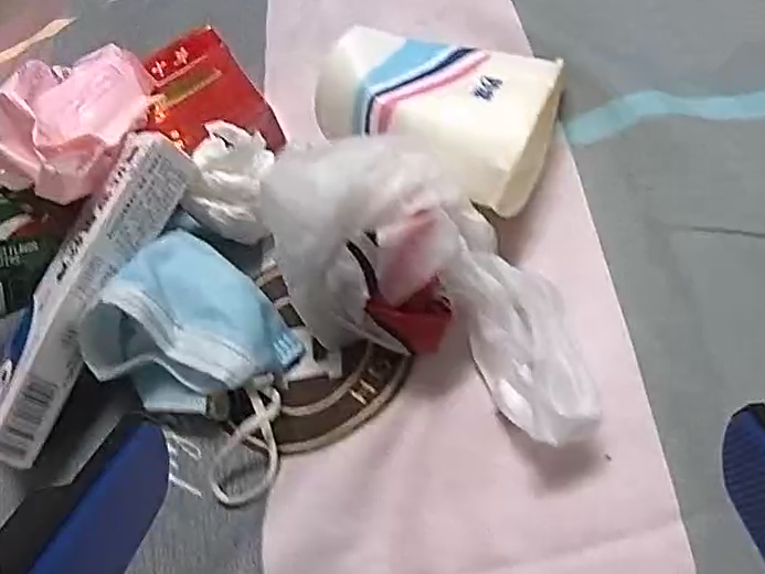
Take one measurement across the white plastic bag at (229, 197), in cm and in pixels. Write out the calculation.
True size ≈ 4.1 cm
Edges: (221, 235), (244, 130)
Apparent size = √((244 − 221)² + (235 − 130)²) = 107 px
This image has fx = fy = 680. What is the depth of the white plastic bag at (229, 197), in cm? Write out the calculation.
Distance from the camera = focal length × true size ÷ apparent size = 680 × 4.1 ÷ 107 = 26.1 cm
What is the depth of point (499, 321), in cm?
21.1
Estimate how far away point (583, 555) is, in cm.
18.3
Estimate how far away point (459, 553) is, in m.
0.189
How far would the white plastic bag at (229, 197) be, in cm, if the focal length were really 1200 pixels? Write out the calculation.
Distance from the camera = focal length × true size ÷ apparent size = 1200 × 4.1 ÷ 107 = 46.0 cm
